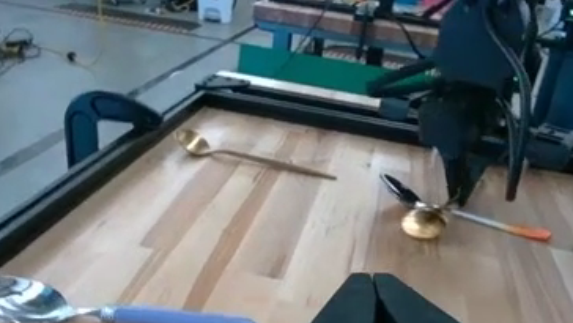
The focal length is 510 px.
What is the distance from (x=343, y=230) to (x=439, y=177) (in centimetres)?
18.2

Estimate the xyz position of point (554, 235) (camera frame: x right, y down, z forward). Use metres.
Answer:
(0.260, 0.071, 0.469)

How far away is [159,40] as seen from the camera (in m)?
4.611

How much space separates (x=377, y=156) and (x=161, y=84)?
3.136 m

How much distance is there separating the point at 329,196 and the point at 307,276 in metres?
0.137

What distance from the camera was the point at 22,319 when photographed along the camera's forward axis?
303 millimetres

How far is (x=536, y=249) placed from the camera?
1.447ft

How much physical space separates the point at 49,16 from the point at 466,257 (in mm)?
5232

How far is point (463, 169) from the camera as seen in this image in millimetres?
486

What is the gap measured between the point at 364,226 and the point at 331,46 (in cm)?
139.9

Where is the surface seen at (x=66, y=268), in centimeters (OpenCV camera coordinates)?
(-15.0, 7.4, 35.7)

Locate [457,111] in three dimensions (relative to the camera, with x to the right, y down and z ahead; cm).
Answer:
(14.0, -4.1, 41.1)

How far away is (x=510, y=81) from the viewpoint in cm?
37.4

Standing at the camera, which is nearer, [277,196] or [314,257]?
[314,257]

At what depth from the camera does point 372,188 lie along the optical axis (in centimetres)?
52.5

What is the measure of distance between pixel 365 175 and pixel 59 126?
2598 mm

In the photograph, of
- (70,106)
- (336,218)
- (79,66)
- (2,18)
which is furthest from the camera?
(2,18)

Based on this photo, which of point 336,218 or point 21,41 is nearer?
point 336,218

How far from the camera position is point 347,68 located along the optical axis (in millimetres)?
1568

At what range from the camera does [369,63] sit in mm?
1738

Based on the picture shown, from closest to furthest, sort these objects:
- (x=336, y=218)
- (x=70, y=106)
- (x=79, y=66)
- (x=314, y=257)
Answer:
(x=314, y=257) → (x=336, y=218) → (x=70, y=106) → (x=79, y=66)

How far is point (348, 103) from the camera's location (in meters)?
0.722
